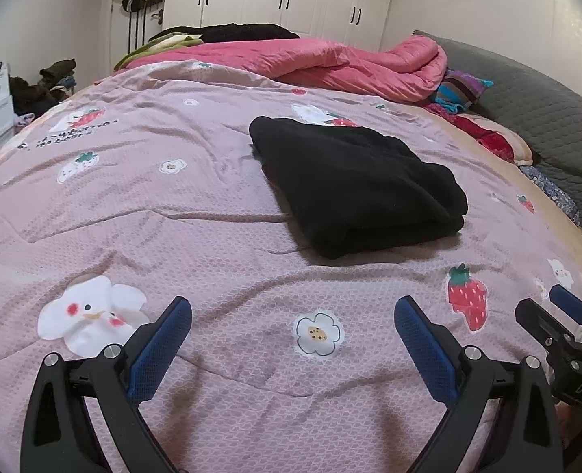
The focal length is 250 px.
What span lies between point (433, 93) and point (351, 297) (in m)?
1.504

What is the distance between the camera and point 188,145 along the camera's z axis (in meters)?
0.320

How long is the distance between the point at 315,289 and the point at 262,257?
51 mm

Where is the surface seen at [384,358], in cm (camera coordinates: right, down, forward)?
(6.1, 7.9, 14.1)

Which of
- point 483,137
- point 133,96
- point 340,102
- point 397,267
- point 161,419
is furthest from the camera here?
point 483,137

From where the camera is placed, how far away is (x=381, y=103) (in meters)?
0.724

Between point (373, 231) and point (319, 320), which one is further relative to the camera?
point (373, 231)

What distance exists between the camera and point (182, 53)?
2.233 ft

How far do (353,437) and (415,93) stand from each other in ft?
4.682

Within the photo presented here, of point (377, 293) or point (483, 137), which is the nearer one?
point (377, 293)

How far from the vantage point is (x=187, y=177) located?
266mm

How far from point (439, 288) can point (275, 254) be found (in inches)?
5.83

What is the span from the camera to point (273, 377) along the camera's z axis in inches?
4.91

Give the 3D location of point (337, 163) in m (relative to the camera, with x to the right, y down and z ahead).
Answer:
(0.041, -0.065, 0.216)

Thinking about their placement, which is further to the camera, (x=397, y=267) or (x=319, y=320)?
(x=397, y=267)

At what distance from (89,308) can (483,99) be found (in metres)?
1.830

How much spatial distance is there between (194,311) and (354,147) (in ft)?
0.750

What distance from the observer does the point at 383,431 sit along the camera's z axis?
103 millimetres

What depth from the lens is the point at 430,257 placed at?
0.723ft

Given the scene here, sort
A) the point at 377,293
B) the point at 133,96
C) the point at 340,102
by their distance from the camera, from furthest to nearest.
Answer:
the point at 340,102, the point at 133,96, the point at 377,293

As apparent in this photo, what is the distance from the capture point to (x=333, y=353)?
0.462ft

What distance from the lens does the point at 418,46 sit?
3.558ft

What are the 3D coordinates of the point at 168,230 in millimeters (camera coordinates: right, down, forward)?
(-108, -5, 202)
